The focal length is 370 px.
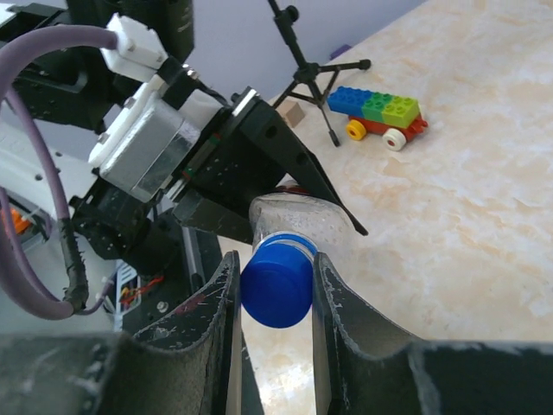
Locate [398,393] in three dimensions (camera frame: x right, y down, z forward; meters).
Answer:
(0.014, 0.022, 0.043)

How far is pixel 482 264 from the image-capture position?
12.83 inches

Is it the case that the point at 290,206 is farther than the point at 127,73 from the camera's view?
Yes

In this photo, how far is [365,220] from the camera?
1.378ft

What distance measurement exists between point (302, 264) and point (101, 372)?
10.9 cm

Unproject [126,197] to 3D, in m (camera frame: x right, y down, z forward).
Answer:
(-0.171, -0.011, 0.434)

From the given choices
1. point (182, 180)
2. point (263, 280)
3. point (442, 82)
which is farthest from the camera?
point (442, 82)

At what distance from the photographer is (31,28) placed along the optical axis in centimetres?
27.6

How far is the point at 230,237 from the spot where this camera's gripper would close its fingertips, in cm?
9.4

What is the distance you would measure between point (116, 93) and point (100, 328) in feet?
1.171

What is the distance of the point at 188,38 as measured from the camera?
240 millimetres

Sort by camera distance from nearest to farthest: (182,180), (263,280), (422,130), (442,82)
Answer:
(263,280) < (182,180) < (422,130) < (442,82)

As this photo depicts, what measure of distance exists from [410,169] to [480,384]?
432mm

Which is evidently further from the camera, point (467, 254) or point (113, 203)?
point (113, 203)

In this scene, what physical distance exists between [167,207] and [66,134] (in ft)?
0.673

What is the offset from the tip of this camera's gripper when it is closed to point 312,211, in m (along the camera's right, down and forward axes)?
(0.019, -0.019, 0.069)

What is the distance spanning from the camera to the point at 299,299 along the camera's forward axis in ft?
0.434

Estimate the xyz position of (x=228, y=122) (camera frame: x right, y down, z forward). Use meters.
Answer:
(-0.027, -0.048, 0.211)

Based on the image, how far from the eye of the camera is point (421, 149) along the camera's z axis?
44.8cm

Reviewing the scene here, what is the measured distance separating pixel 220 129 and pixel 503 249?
27.4 centimetres

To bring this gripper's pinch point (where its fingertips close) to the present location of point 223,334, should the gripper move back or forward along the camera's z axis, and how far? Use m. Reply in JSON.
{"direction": "back", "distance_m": 0.073}

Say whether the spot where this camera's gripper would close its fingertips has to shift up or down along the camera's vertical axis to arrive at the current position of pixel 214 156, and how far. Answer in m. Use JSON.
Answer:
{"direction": "up", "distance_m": 0.050}

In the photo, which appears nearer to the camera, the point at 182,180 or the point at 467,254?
the point at 182,180

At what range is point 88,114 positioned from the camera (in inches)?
10.58

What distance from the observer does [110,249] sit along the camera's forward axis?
0.439 m

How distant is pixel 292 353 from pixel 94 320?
0.315 m

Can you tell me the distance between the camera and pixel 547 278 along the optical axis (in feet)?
0.963
